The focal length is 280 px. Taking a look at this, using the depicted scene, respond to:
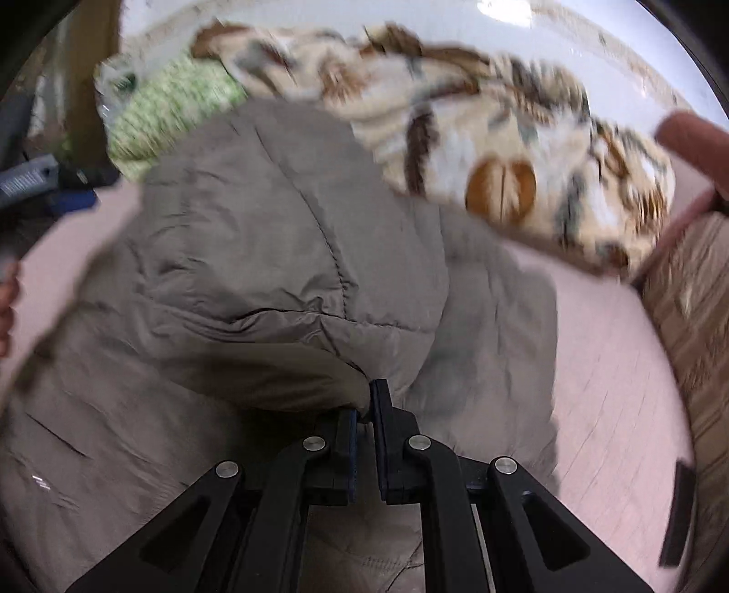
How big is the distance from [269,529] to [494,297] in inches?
8.88

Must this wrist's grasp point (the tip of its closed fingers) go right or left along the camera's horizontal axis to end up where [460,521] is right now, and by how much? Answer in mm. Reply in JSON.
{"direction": "right", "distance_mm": 20}

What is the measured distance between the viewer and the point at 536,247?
0.387 metres

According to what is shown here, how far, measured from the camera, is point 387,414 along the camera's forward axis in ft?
0.305

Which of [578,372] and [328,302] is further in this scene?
[578,372]

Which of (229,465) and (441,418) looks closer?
(229,465)

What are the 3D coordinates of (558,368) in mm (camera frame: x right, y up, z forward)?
(209, -57, 237)

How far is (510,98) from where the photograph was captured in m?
0.336

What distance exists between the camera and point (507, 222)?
36.9 cm

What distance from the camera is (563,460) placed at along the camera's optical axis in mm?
172

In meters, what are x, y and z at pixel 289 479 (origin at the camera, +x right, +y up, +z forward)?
(-0.018, -0.041, 0.060)

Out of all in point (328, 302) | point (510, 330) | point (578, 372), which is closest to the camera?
point (328, 302)

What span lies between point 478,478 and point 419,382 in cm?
10.8

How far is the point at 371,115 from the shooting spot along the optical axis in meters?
0.357

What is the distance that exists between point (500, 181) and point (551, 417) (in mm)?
336

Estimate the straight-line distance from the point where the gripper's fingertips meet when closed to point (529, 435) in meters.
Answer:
0.121

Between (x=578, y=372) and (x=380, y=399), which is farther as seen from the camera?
(x=578, y=372)

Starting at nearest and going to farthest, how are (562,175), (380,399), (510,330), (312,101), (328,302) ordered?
(380,399) → (328,302) → (510,330) → (562,175) → (312,101)

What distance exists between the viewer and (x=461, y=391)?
0.161 metres

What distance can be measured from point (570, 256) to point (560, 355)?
0.747ft

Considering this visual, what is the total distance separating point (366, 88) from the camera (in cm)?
36.6

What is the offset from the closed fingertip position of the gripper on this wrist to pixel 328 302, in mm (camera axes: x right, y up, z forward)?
(-17, 43, 15)

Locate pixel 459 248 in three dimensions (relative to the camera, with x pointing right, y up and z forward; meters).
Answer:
(0.094, 0.063, 0.249)

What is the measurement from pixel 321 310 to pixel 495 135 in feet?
1.331

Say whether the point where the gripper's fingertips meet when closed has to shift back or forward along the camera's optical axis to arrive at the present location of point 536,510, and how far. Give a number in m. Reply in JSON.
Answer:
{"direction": "back", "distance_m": 0.083}

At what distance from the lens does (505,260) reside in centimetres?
24.1

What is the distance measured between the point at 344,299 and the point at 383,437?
0.080 meters
